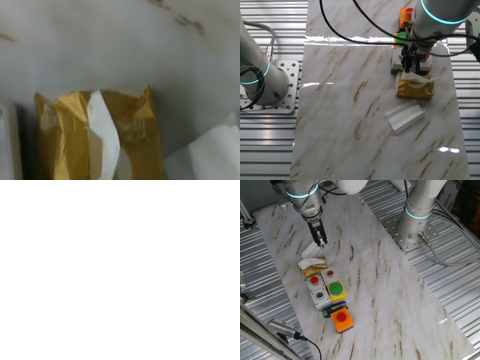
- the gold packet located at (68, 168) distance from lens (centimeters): 36
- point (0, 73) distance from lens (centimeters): 40
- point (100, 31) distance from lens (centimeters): 40
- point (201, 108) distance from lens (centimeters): 40
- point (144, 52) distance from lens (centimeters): 40
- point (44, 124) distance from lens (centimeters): 37
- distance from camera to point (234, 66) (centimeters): 40
